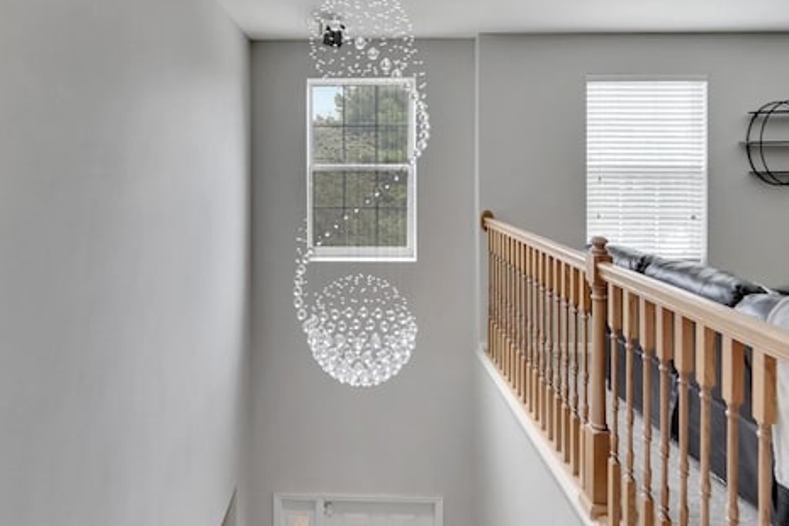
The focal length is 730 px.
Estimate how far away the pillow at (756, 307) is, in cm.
241.0
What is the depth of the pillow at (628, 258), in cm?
381.7
